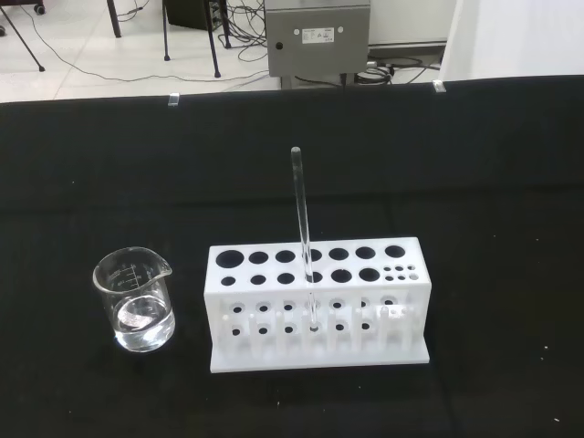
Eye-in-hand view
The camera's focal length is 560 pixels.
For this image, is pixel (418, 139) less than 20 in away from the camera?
nope
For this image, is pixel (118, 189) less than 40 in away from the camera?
yep
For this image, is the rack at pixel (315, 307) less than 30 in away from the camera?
yep
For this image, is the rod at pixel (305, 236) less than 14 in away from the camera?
nope
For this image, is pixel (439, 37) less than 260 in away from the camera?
yep
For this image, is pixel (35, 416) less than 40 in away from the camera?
yep
